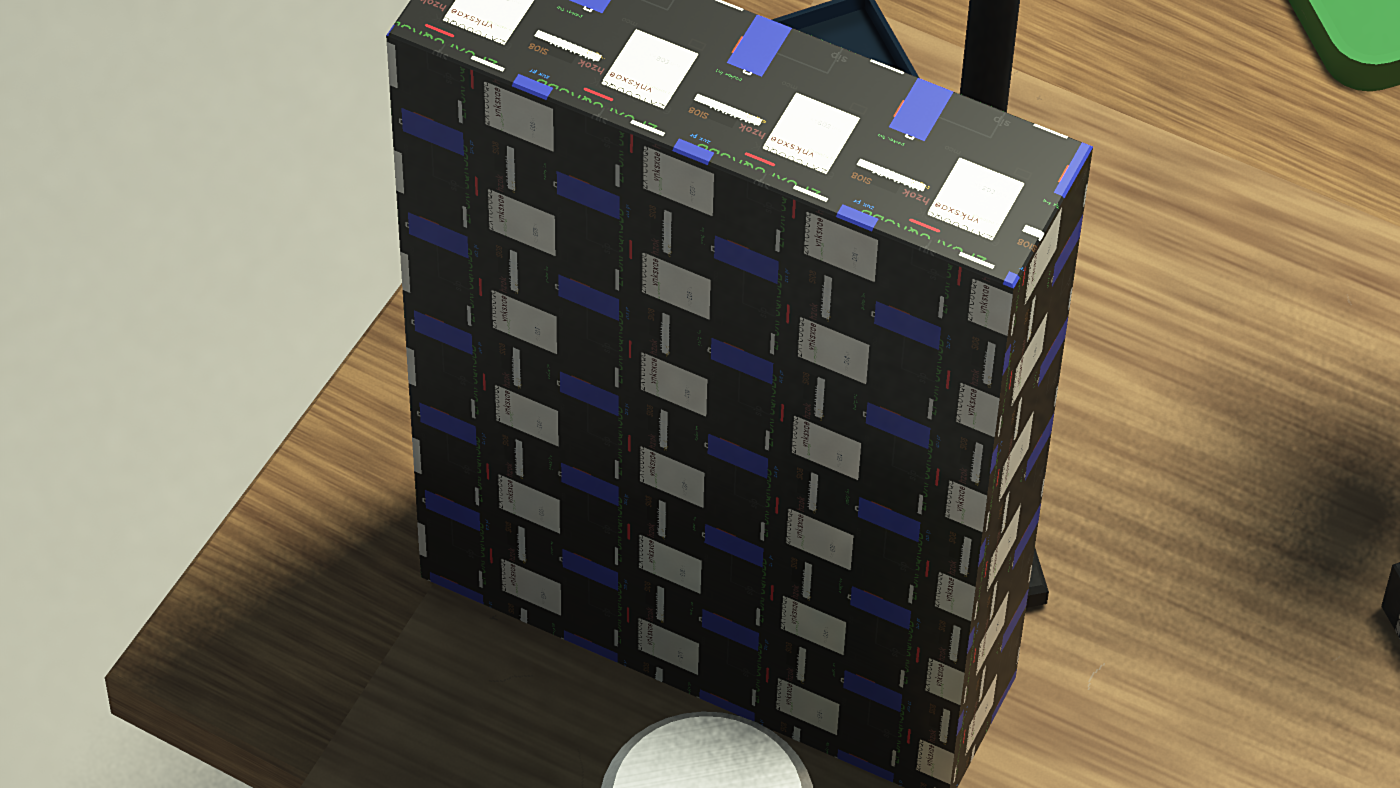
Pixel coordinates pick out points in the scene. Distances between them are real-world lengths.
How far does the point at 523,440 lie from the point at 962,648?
0.514 feet

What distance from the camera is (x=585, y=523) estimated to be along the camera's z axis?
1.474 m

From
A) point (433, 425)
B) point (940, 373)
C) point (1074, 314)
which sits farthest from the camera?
point (1074, 314)

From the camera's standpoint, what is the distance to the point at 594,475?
4.749 feet

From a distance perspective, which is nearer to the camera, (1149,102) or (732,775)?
(732,775)

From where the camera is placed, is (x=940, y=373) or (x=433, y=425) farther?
(x=433, y=425)

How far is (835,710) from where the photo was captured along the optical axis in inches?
58.76

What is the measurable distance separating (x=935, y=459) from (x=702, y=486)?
102mm

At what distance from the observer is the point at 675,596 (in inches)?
58.40

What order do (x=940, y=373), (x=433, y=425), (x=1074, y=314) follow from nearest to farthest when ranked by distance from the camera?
(x=940, y=373), (x=433, y=425), (x=1074, y=314)

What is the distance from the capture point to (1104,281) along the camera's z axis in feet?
5.353

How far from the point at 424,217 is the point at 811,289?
136 millimetres

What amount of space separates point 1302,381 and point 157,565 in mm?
1012

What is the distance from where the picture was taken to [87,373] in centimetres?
254.6

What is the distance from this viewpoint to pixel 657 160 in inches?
50.98

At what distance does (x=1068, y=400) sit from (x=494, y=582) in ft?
0.725

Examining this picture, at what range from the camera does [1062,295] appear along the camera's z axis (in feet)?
4.389

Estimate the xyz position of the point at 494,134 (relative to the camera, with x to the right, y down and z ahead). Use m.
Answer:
(-0.060, -0.076, 1.323)

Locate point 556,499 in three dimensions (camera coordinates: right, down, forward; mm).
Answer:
(-47, 34, 1471)

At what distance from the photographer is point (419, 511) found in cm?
151.9

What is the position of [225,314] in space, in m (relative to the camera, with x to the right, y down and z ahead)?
(-0.270, -0.045, 2.571)

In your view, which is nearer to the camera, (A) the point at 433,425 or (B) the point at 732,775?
(B) the point at 732,775

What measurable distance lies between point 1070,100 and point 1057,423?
14.6cm
